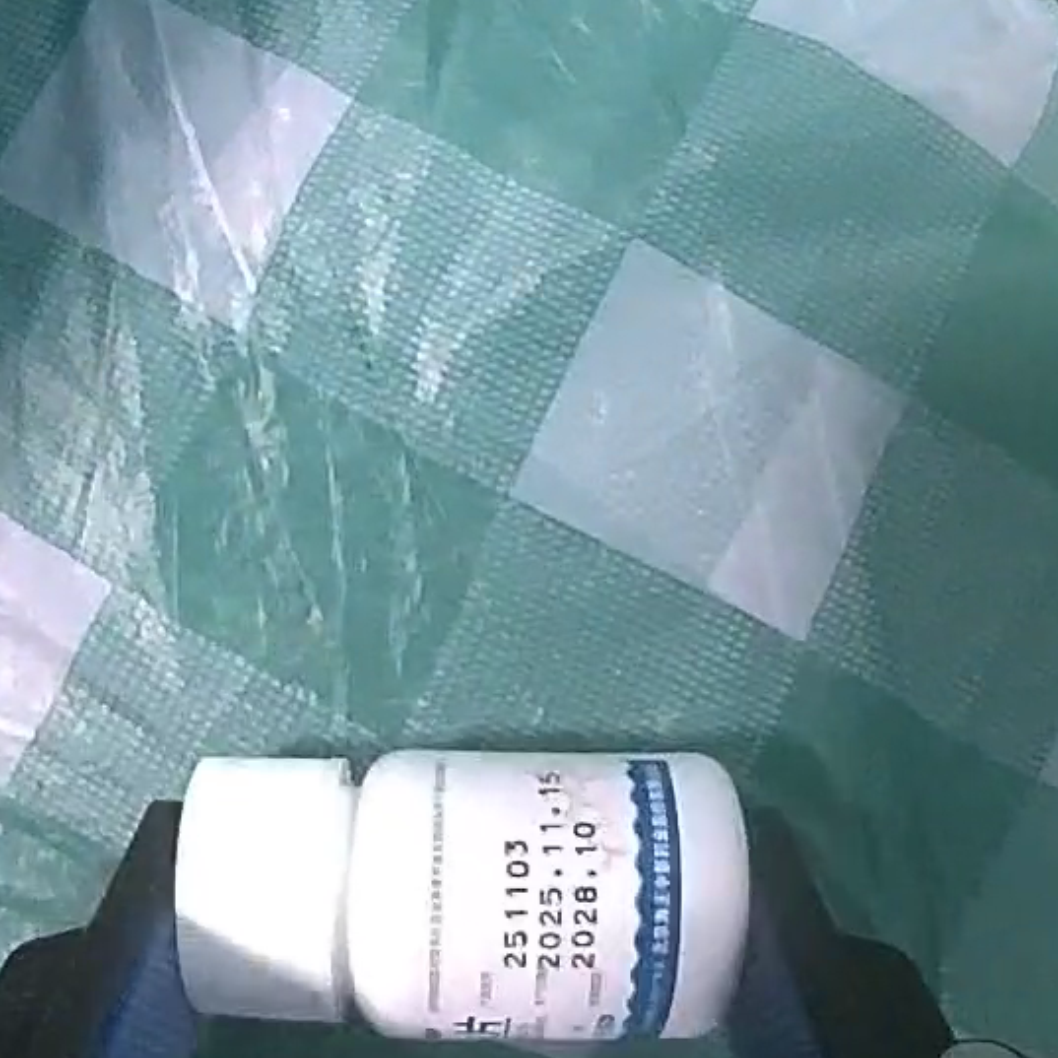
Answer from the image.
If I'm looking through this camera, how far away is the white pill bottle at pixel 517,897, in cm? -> 10.0
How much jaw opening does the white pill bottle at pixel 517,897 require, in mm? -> 26
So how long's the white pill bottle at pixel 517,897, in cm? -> 5.0
